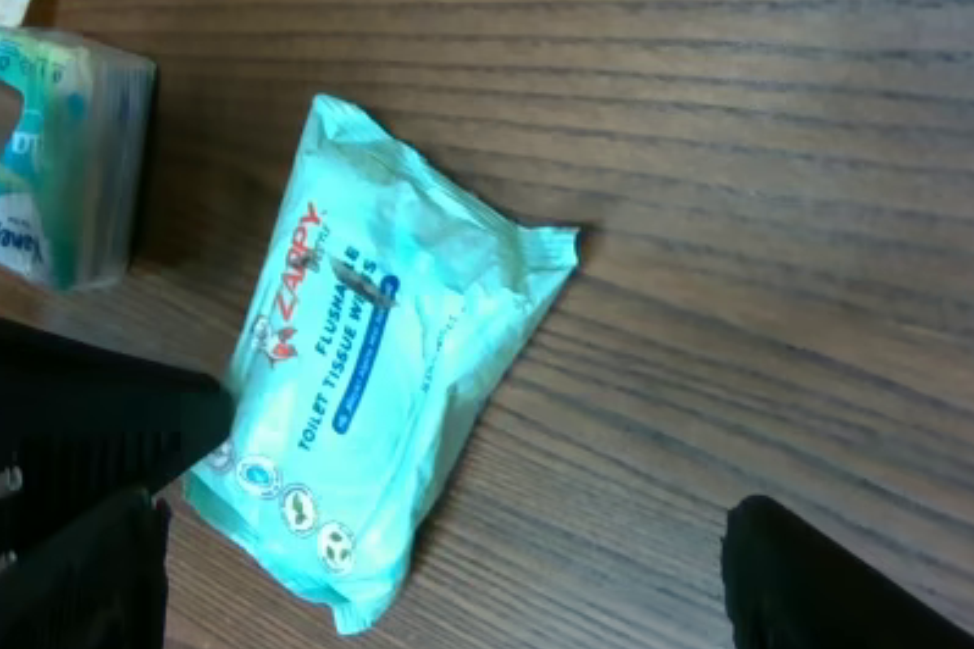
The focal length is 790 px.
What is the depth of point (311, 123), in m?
0.205
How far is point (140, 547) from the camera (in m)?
0.086
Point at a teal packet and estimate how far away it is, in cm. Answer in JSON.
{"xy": [411, 281], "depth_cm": 18.3}
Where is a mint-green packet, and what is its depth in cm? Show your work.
Pixel: (59, 196)
Opposite edges: (39, 281), (74, 35)
Span in the image = √((74 - 39)² + (281 - 35)²) = 248 px
True span ≈ 7.7 cm
Depth = focal length · true span / span in the image = 790 · 7.7 / 248 = 24.5 cm
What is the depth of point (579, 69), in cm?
18.6
